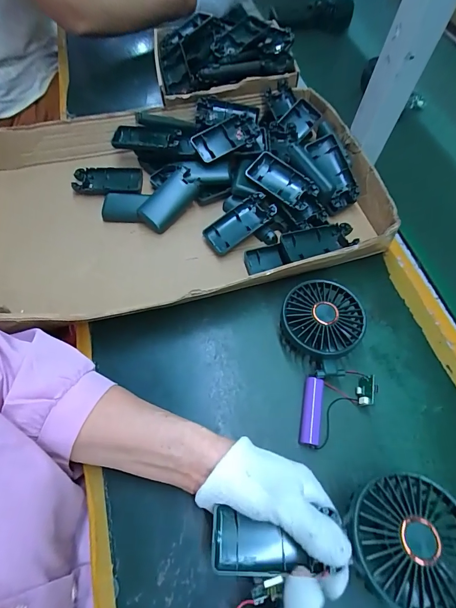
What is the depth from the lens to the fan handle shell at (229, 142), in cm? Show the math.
Edges: (197, 152), (257, 124)
Physical span parallel to the image plane ≈ 9.4 cm
Apparent span = sqrt((257 - 197)^2 + (152 - 124)^2) = 66 px
Focal length ≈ 340 px
Depth = focal length * physical span / apparent span = 340 * 9.4 / 66 = 48.4 cm
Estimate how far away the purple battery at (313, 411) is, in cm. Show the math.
Edges: (315, 376), (308, 446)
Physical span parallel to the image plane ≈ 7.1 cm
Apparent span = sqrt((315 - 308)^2 + (446 - 376)^2) = 70 px
Depth = focal length * physical span / apparent span = 340 * 7.1 / 70 = 34.5 cm
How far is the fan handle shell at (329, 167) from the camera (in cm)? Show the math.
Edges: (319, 137), (346, 205)
Physical span parallel to the image plane ≈ 10.1 cm
Apparent span = sqrt((346 - 319)^2 + (205 - 137)^2) = 73 px
Depth = focal length * physical span / apparent span = 340 * 10.1 / 73 = 47.0 cm
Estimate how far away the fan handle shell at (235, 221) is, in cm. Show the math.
Edges: (212, 249), (274, 204)
Physical span parallel to the image plane ≈ 10.1 cm
Apparent span = sqrt((274 - 212)^2 + (249 - 204)^2) = 77 px
Depth = focal length * physical span / apparent span = 340 * 10.1 / 77 = 44.6 cm
